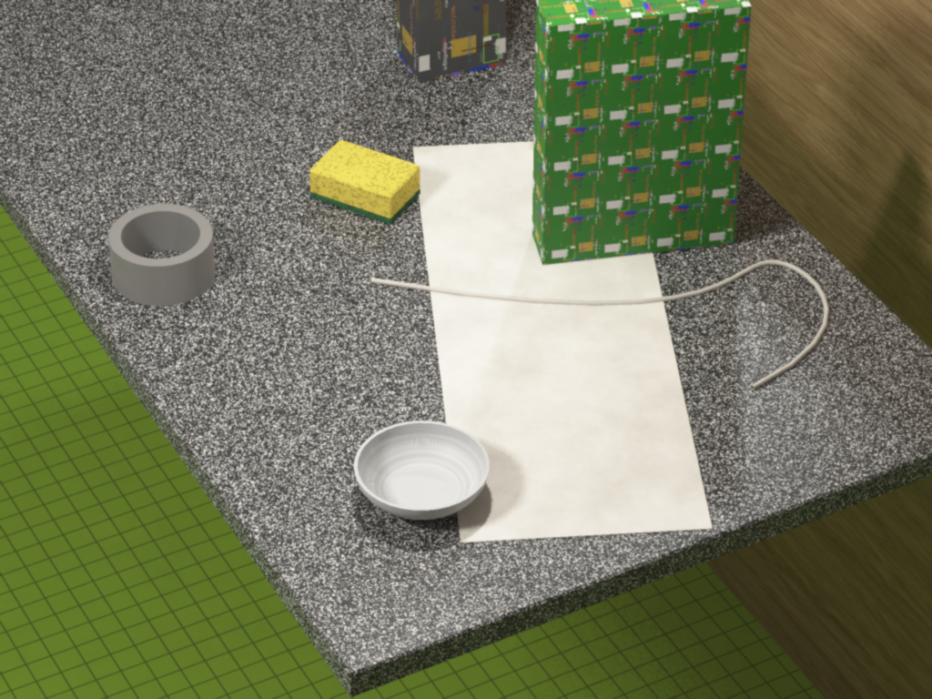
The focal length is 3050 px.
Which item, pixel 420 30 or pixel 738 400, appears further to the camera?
pixel 420 30

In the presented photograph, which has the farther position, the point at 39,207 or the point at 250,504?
the point at 39,207

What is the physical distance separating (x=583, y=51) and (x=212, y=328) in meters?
0.438

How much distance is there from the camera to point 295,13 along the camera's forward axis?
3.302 meters

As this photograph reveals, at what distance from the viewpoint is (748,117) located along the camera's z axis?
3.407 metres

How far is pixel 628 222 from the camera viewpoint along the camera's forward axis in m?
2.941

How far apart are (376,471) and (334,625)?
0.186m

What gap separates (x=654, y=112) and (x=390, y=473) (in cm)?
44.1

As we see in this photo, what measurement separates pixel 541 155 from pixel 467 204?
166 mm

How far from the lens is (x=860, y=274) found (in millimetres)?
3289

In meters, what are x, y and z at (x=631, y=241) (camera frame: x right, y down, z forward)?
(0.160, -0.105, 2.956)

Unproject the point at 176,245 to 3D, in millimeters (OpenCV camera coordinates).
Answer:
(-282, -102, 2968)

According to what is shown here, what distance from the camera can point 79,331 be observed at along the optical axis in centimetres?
422.0

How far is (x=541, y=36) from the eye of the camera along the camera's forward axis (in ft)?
9.254

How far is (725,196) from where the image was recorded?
2.942m

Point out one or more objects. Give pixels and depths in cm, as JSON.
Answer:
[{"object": "bowl", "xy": [421, 469], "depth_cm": 271.7}]

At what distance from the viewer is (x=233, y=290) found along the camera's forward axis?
2924 mm

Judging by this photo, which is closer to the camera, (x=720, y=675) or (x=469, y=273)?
(x=469, y=273)
